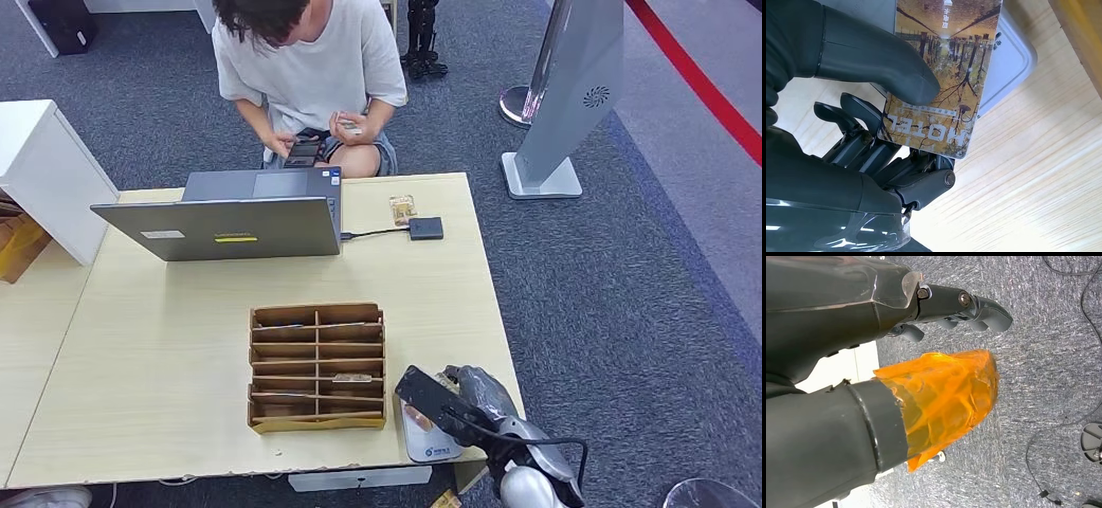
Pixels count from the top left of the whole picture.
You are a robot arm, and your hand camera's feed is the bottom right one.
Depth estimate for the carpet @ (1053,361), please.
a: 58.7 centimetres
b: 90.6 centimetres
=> a: 58.7 centimetres
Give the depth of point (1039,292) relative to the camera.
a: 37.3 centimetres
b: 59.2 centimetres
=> b: 59.2 centimetres
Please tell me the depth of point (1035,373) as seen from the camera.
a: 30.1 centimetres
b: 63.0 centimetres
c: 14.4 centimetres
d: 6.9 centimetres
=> b: 63.0 centimetres
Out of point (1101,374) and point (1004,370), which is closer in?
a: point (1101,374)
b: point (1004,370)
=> a: point (1101,374)
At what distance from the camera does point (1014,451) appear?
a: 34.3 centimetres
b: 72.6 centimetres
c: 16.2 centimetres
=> b: 72.6 centimetres
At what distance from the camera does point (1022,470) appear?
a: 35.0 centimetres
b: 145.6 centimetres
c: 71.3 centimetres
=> c: 71.3 centimetres
